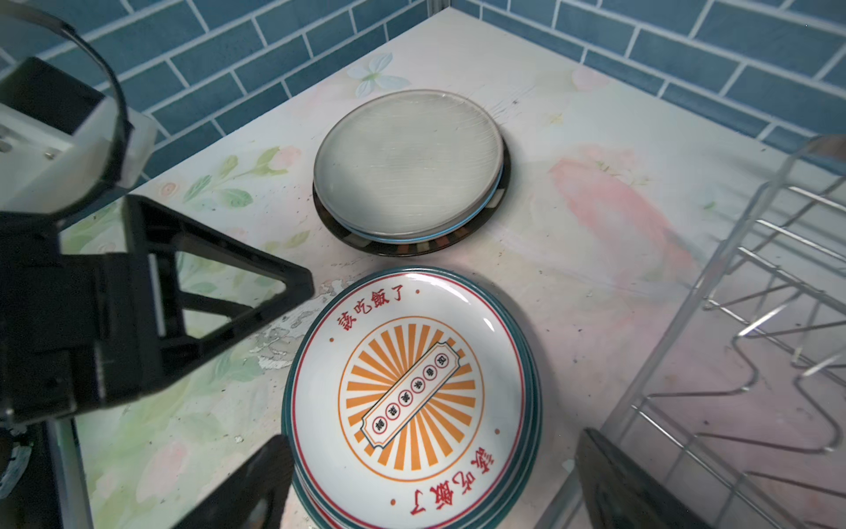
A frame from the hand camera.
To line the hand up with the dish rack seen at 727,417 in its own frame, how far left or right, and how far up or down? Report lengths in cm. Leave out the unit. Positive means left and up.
(-23, -10)

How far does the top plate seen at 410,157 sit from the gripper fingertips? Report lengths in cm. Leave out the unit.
31

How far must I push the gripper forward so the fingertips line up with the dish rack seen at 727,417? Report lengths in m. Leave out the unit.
0.09

